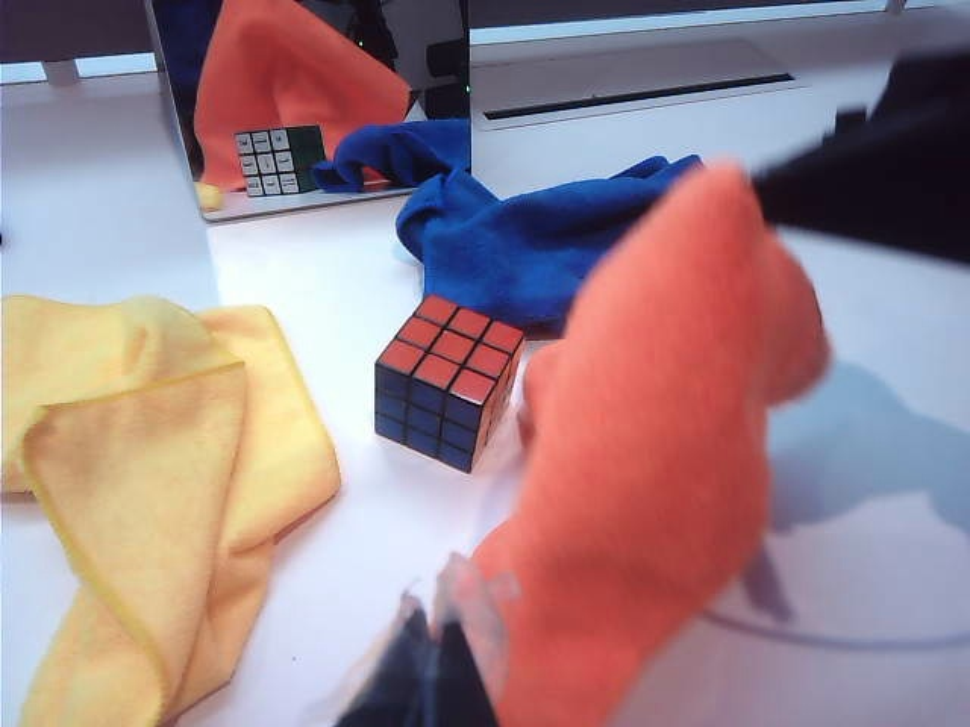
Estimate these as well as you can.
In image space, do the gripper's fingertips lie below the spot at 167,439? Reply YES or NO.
YES
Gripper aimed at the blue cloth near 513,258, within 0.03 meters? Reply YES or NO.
NO
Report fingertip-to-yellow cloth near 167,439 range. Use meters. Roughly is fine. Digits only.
0.26
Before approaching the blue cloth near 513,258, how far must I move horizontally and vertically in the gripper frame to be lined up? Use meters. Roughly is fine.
right by 0.02 / down by 0.07
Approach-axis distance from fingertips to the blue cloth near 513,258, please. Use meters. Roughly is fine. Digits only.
0.35
